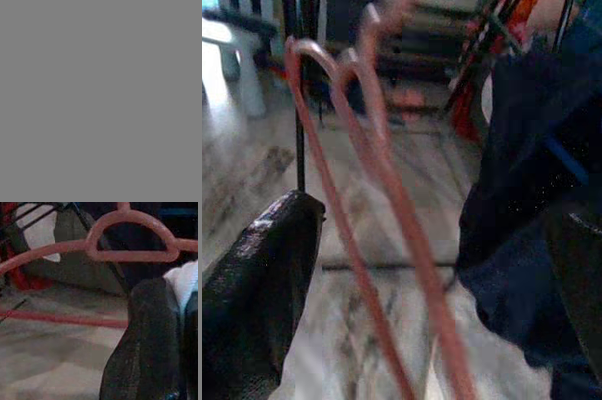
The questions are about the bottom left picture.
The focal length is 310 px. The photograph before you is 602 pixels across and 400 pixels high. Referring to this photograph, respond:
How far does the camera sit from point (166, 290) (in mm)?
80

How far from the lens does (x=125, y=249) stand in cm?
37.5

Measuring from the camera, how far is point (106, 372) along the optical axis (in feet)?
0.230

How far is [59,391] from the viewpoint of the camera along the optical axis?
97.3 centimetres

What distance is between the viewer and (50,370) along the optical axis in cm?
104.2

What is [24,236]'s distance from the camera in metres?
1.089

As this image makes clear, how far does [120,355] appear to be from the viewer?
2.67 inches

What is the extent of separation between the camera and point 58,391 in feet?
3.196
